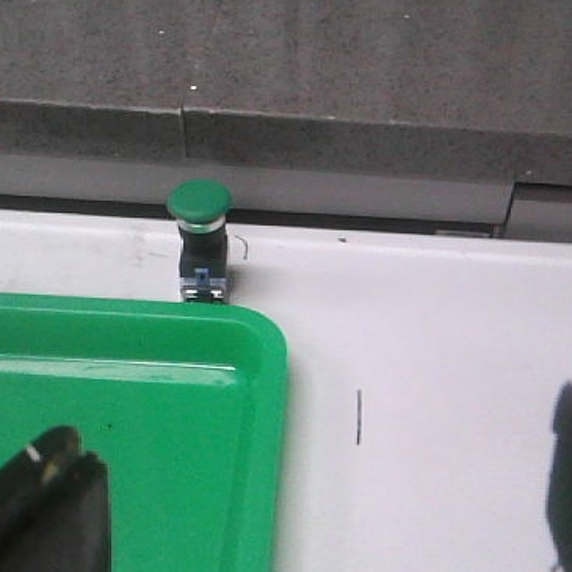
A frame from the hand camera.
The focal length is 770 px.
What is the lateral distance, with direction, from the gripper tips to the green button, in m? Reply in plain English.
For the fingers to line up with the green button, the hand should shift 0.070 m to the left.
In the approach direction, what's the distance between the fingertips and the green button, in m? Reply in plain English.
Along the tool axis, the green button sits beyond the tool tip by 0.341 m.
